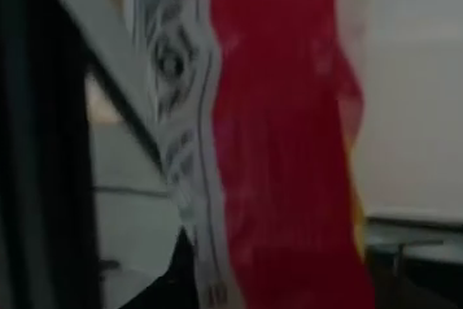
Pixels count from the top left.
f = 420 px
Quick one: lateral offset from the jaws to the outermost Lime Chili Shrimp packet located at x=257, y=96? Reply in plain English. Approximately 6 mm to the left.
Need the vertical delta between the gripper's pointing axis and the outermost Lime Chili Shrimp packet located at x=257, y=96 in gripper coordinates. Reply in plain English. 44 mm up in the wrist view.
